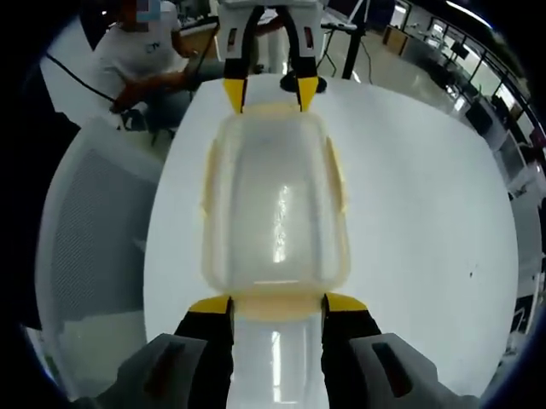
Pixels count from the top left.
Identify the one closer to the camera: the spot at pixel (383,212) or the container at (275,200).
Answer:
It looks like the container at (275,200) is nearer.
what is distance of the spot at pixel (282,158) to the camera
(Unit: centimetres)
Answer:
It's about 21.0 cm away.
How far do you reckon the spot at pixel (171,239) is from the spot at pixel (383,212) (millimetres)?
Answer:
I get 308 mm.
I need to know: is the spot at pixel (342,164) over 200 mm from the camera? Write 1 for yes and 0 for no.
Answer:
1
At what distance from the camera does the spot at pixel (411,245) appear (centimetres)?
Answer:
21.3 cm.
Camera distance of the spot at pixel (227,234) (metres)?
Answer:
Depth: 0.188 m.
